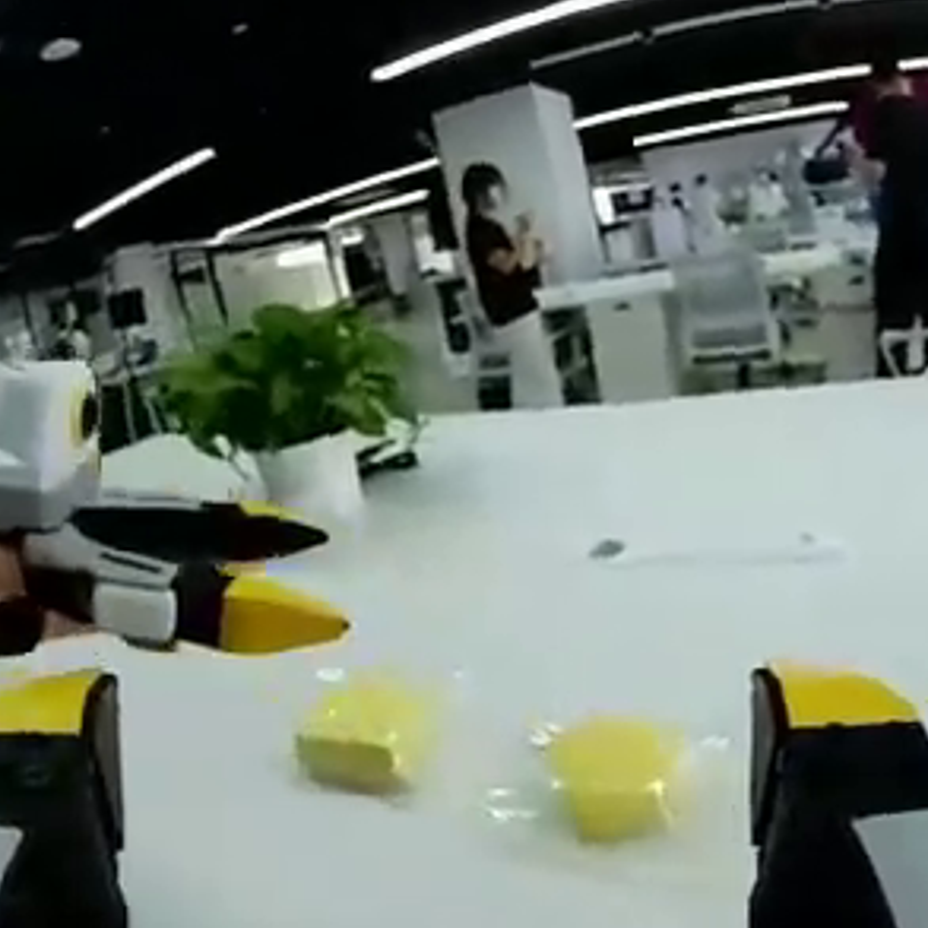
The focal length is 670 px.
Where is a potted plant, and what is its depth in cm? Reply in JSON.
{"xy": [308, 381], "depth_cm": 89.3}
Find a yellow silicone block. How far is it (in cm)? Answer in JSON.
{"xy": [362, 739], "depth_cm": 40.3}
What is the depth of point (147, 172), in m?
5.066
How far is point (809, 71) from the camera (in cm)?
496.4
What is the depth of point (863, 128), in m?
2.327
